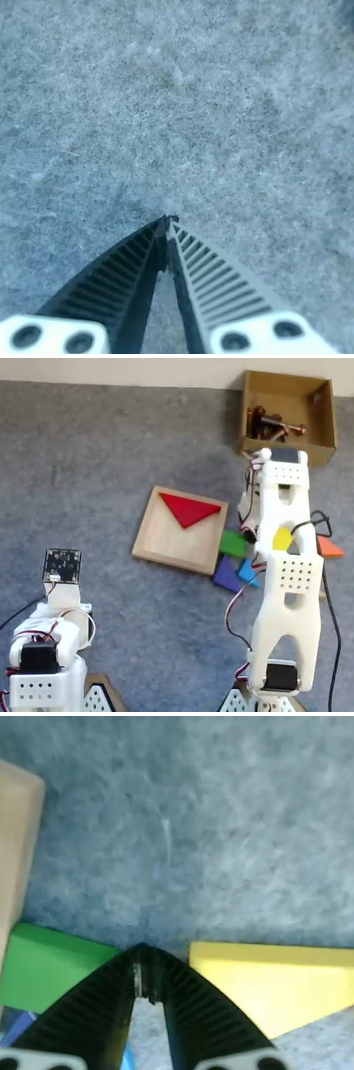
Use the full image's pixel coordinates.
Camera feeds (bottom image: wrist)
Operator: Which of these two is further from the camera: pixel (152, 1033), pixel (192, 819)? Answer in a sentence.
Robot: Between pixel (152, 1033) and pixel (192, 819), the greater distance from the camera belongs to pixel (152, 1033).
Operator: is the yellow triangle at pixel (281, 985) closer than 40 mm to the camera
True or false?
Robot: False
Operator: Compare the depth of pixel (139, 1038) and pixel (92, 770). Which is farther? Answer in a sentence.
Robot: In terms of distance to the camera, between pixel (139, 1038) and pixel (92, 770) the larger belongs to pixel (139, 1038).
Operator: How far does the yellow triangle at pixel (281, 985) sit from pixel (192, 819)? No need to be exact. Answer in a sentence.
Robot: The distance separating pixel (192, 819) and the yellow triangle at pixel (281, 985) is roughly 62 mm.
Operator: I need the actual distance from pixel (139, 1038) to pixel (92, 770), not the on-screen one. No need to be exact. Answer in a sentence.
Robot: distance from pixel (139, 1038) to pixel (92, 770) is roughly 115 mm
